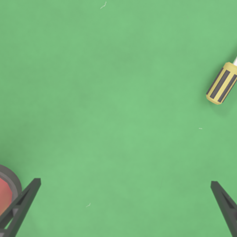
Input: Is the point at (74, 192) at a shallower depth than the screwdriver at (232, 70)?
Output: No
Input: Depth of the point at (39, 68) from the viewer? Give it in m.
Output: The camera sees the point at (39, 68) at a depth of 0.403 m.
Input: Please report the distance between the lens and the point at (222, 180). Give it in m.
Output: Looking through the camera, the point at (222, 180) is about 0.447 m away.
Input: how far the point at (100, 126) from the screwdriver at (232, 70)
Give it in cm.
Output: The Euclidean distance from the point at (100, 126) to the screwdriver at (232, 70) measures 20.4 cm.
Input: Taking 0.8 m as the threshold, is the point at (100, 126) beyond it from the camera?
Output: No
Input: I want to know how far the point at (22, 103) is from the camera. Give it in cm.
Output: The distance between the lens and the point at (22, 103) is 42.4 cm.
